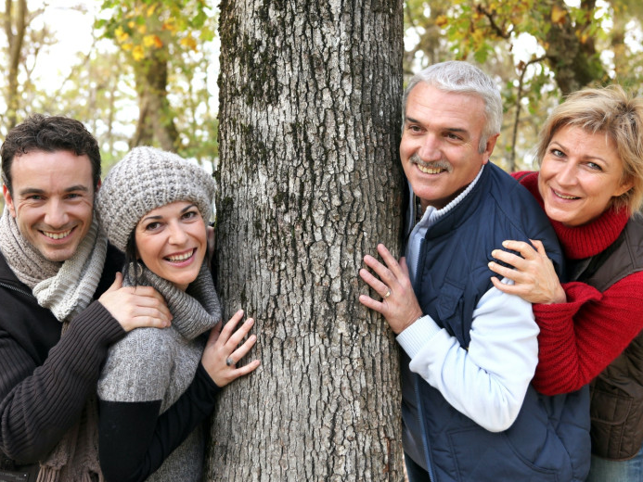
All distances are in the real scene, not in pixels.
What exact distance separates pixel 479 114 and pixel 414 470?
1781 mm

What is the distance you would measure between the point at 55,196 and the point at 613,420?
2.53 m

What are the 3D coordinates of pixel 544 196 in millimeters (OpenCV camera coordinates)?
(938, -186, 2535)

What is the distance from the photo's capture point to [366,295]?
2335mm

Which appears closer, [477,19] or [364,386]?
[364,386]

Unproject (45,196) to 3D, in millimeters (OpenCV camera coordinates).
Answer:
(-1114, -182, 2442)

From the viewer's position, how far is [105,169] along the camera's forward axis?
1497 cm

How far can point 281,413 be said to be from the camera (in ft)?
7.58

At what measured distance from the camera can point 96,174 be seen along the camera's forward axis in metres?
2.61

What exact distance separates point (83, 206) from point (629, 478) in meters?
2.69

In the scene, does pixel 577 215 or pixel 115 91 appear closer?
pixel 577 215

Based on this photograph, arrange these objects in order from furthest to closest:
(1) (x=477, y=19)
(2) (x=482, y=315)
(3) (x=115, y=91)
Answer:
(3) (x=115, y=91) > (1) (x=477, y=19) > (2) (x=482, y=315)

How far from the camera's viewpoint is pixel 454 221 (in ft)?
7.73

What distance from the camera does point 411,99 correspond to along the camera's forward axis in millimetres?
2426

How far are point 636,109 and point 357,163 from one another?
1183 millimetres

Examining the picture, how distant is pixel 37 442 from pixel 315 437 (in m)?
1.01

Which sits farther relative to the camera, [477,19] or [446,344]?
[477,19]

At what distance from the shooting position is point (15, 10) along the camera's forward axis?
12.0m

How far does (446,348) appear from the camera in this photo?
7.36 feet

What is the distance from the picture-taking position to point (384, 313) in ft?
7.62

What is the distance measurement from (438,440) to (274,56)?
1.61 m

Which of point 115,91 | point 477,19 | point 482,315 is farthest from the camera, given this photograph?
point 115,91

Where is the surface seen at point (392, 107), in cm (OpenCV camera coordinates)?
(29, -54, 245)
